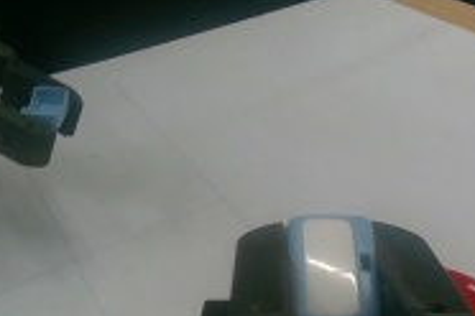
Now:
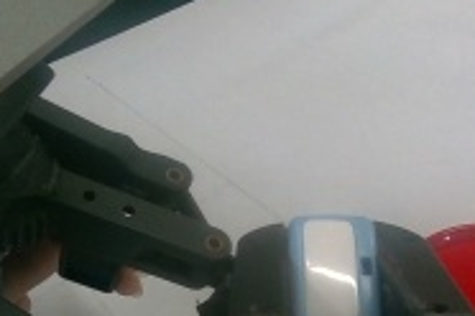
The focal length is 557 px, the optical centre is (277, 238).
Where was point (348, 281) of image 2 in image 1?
moved
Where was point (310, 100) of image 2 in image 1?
[309, 133]
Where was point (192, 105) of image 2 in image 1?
[203, 123]
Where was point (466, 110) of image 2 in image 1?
[447, 163]
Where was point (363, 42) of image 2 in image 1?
[369, 86]
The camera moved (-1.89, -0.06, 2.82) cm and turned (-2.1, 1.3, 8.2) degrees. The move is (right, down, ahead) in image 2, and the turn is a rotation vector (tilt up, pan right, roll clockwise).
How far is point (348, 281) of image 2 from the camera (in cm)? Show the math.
Match in image 1: it moved, so can't triangulate
Depth by eye ≈ 9.1 cm
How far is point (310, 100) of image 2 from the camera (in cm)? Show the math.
Match in image 1: (309, 133)
Lens distortion: small
Without the rotation = (309, 133) rotated by (2.1, -1.3, -8.2) degrees = (280, 109)
Disparity in x = 280 − 310 = -30 px
Pixels from centre = 280 − 277 = 3 px
Depth = (focal length × move right − pixels from centre × move ahead) ÷ disparity = (557 × (-1.89) − 3 × 2.82) ÷ (-30) = (-1052.73 − 8.46) ÷ (-30) = -1061.19 ÷ (-30) = 35.4 cm
